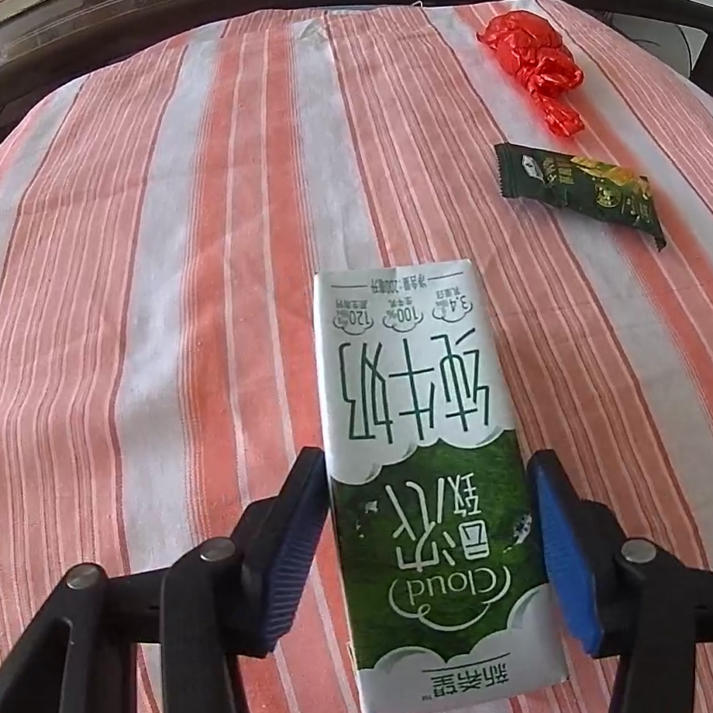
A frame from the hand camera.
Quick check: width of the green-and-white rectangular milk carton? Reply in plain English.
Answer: Roughly 4.5 centimetres.
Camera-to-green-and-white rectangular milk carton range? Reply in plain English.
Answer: Approximately 10.6 centimetres.
